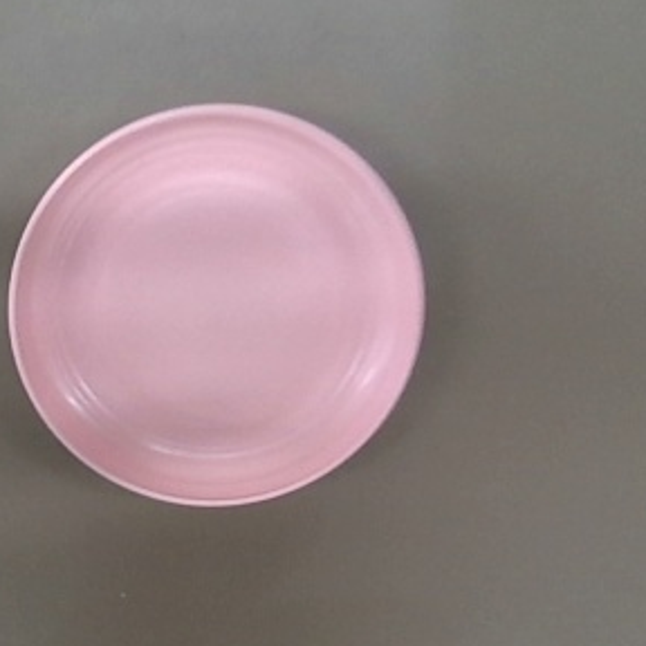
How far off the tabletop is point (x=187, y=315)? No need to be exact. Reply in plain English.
It's 0 centimeters up.
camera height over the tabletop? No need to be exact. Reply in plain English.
The camera is at 42 centimeters.
